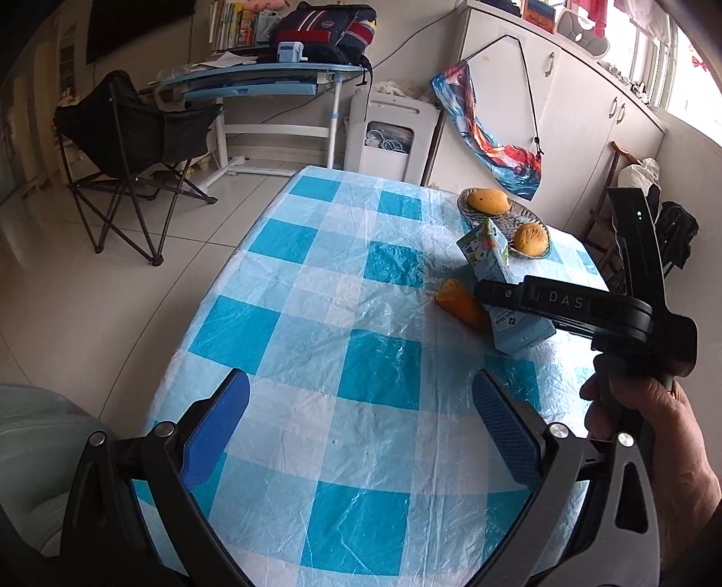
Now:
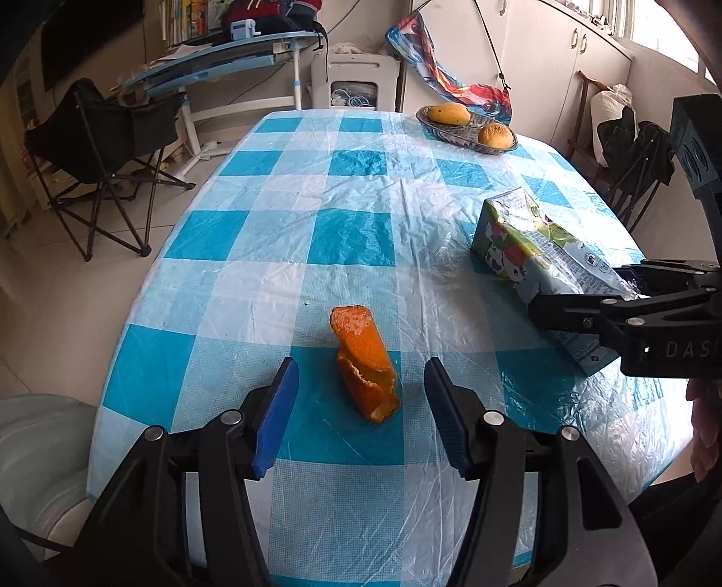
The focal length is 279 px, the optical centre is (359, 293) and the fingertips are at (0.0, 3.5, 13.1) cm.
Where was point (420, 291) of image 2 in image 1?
[437, 437]
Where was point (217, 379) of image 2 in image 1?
[249, 498]
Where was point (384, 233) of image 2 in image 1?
[412, 368]
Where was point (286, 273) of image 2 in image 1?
[316, 404]
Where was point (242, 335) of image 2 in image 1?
[273, 463]
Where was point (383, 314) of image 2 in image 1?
[401, 458]
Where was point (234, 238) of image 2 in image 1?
[264, 348]
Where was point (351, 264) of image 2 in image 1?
[379, 403]
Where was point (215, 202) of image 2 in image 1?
[244, 291]
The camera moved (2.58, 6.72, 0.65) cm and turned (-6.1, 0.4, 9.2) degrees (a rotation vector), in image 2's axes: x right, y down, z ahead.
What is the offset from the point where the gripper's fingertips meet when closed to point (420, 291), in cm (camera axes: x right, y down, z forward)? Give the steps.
Match in image 1: (437, 437)
Lens distortion: too large to triangulate
Depth ≈ 15.8 cm
Right of the camera = (x − centre x) × depth ÷ focal length = (420 − 359) × 15.8 ÷ 279 = 3.5 cm
Down from the camera = (y − centre y) × depth ÷ focal length = (291 − 293) × 15.8 ÷ 279 = -0.1 cm
From the fingertips = (right, down, depth) − fingertips = (3.5, -0.1, 15.8) − (0.0, 3.5, 13.1) = (3.5, -3.6, 2.7) cm
Between the fingers? no
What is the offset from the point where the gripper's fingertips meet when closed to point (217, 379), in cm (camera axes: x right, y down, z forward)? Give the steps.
Match in image 1: (249, 498)
Lens distortion: too large to triangulate
Depth ≈ 11.9 cm
Right of the camera ≈ -6.9 cm
Down from the camera ≈ 4.2 cm
From the fingertips = (right, down, depth) − fingertips = (-6.9, 4.2, 11.9) − (0.0, 3.5, 13.1) = (-6.9, 0.7, -1.2) cm
Between the fingers? no
